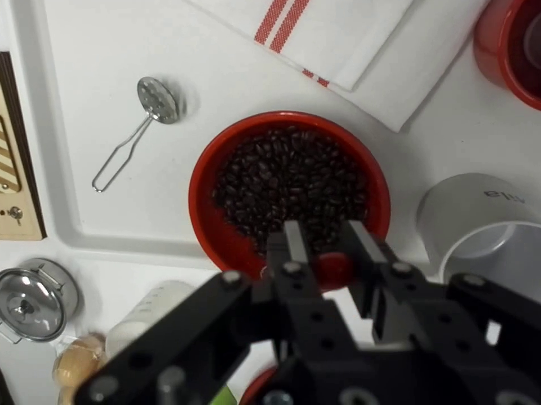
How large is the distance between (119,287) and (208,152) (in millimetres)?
236

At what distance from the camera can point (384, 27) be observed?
1.046 feet

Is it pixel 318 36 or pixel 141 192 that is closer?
pixel 318 36

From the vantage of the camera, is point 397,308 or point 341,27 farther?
point 341,27

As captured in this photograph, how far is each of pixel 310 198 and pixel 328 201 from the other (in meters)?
0.017

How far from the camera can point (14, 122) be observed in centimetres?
39.2

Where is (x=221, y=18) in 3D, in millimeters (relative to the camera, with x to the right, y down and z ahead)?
(-40, -151, 336)

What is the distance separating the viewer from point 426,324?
0.321 feet

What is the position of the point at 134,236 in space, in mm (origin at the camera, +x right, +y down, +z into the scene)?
(-147, 37, 440)

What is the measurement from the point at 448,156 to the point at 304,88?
0.133m

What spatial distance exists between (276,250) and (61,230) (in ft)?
1.202

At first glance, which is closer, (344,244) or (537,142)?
(344,244)

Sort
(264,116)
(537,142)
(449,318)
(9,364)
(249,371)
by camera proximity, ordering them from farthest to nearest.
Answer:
(9,364)
(249,371)
(537,142)
(264,116)
(449,318)

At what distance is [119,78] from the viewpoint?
379 millimetres

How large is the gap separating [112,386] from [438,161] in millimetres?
332

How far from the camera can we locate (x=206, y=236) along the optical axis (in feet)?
1.195

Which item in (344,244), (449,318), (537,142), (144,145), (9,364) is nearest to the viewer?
(449,318)

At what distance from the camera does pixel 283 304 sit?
107 millimetres

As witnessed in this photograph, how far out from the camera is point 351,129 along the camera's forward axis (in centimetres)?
36.0

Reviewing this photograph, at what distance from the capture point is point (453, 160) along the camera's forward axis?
35.4cm

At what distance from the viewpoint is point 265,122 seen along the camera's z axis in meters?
0.316

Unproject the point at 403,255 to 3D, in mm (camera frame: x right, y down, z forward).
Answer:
(123, 49, 391)

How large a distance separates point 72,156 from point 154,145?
0.313 ft
